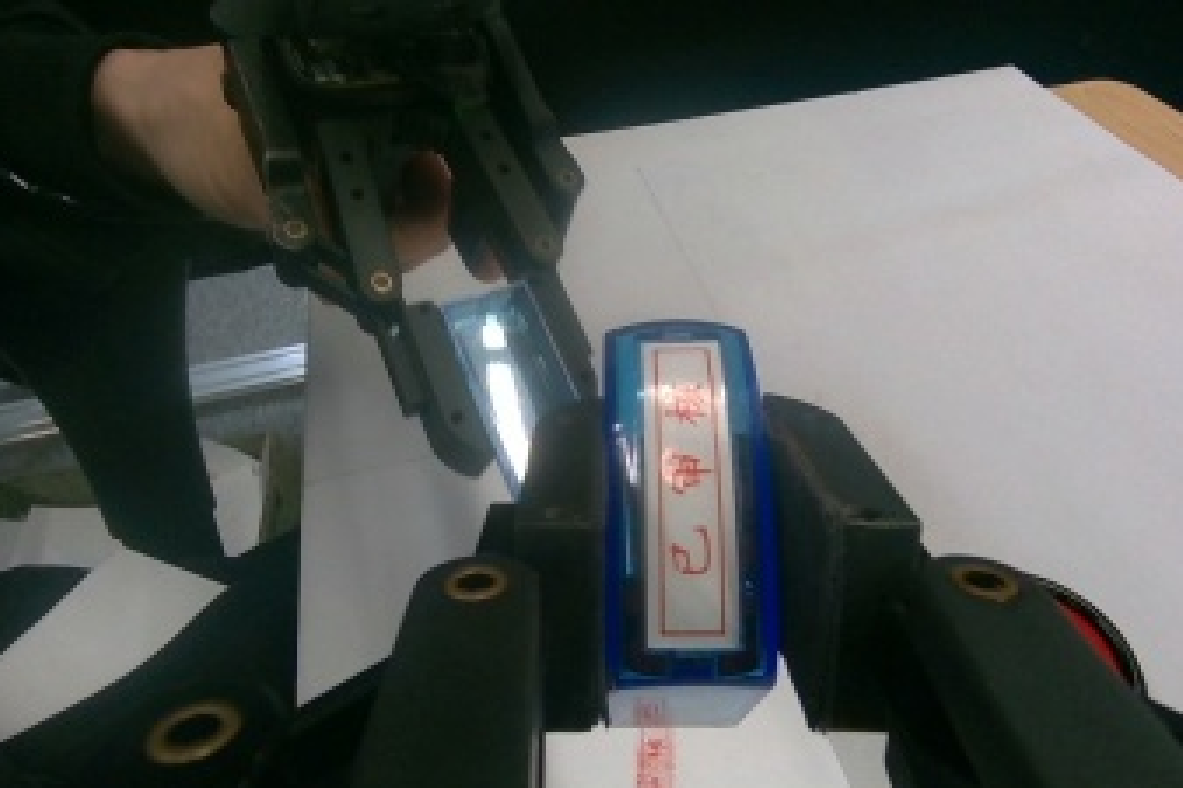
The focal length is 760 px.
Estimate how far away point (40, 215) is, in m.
0.262
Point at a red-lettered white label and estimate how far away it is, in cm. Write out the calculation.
Location: (691, 558)
Opposite edges: (680, 345), (694, 649)
Apparent size = √((694 − 680)² + (649 − 345)²) = 304 px
Actual size ≈ 3.7 cm
Distance from the camera = focal length × actual size ÷ apparent size = 760 × 3.7 ÷ 304 = 9.2 cm
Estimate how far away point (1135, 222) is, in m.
0.411
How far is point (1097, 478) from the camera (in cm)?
30.0
